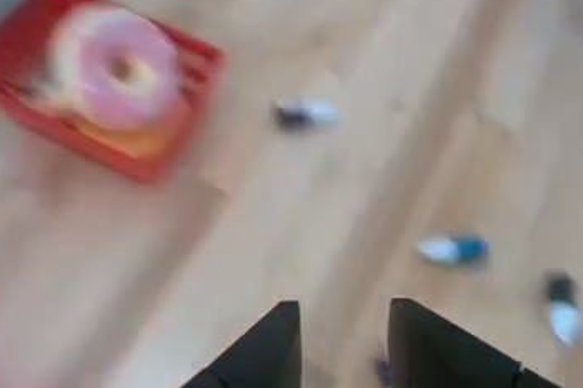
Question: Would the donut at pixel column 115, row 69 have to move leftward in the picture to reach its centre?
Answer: no

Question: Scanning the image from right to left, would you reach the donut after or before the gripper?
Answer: after

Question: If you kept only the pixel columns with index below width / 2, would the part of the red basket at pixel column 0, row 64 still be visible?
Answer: yes

